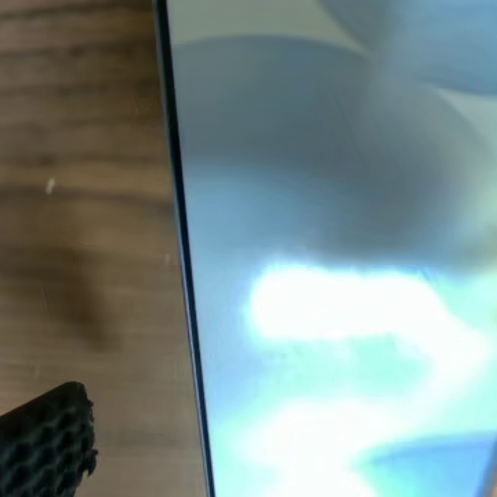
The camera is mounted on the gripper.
Input: Compute the distance between the fingertips and the phone.
A: 116 millimetres
B: 60 millimetres
C: 31 millimetres
Output: B
